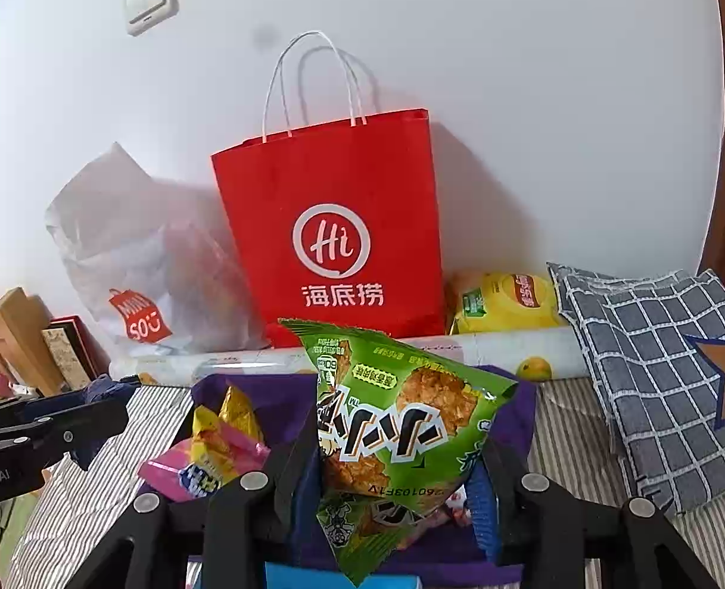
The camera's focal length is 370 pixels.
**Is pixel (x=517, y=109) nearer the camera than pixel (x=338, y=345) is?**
no

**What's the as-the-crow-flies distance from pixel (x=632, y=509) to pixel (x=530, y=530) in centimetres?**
2.4 centimetres

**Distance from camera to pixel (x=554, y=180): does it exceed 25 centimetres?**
yes

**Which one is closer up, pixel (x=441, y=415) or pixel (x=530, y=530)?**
pixel (x=530, y=530)

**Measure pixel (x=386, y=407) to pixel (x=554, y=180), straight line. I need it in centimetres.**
43.6 centimetres

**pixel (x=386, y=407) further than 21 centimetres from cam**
no

